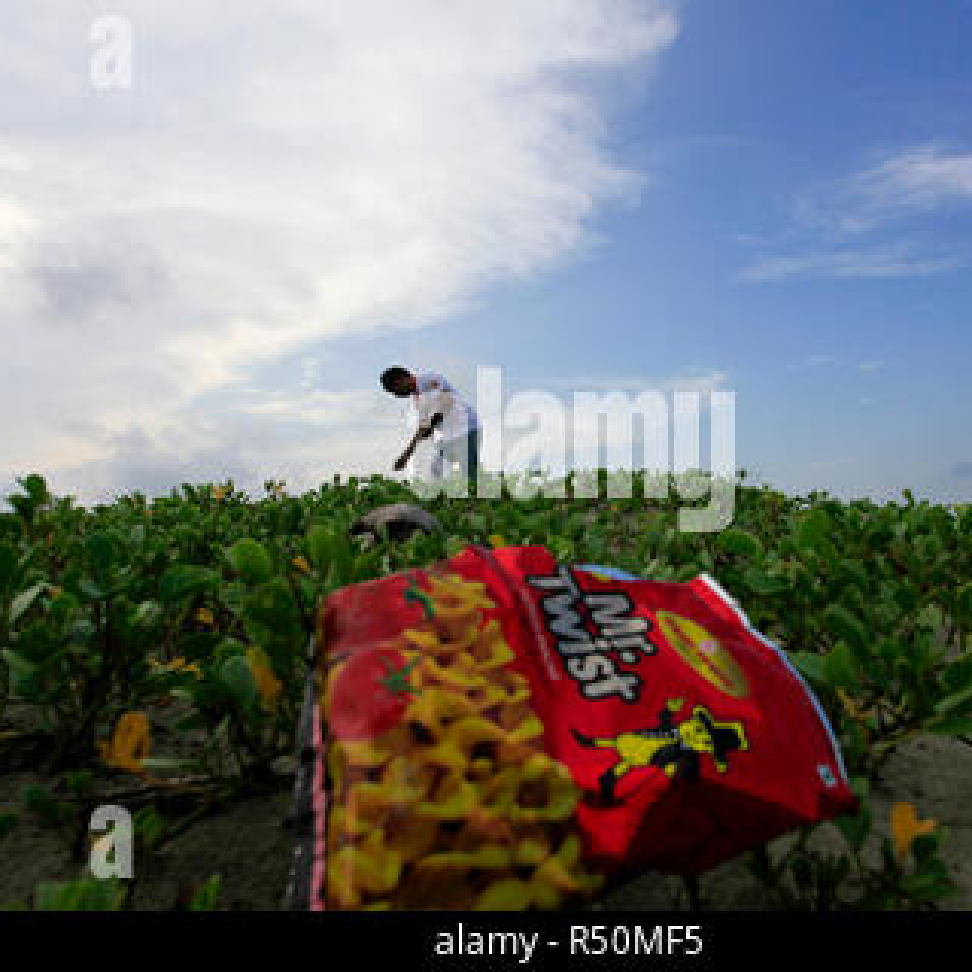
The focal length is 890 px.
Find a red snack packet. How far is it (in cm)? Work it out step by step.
Position in the image: (548, 736)
Opposite edges: (317, 742), (827, 724)
Apparent span = √((827 − 317)² + (742 − 724)²) = 510 px
Physical span ≈ 16.9 cm
Depth = focal length × physical span ÷ apparent span = 890 × 16.9 ÷ 510 = 29.5 cm
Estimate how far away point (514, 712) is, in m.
0.293
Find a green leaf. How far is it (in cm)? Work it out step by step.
Position in the image: (80, 894)
Opposite edges: (34, 897), (123, 894)
Apparent span = √((123 − 34)² + (897 − 894)²) = 89 px
Physical span ≈ 2.5 cm
Depth = focal length × physical span ÷ apparent span = 890 × 2.5 ÷ 89 = 25.0 cm
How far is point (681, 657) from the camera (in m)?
0.335
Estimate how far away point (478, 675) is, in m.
0.299
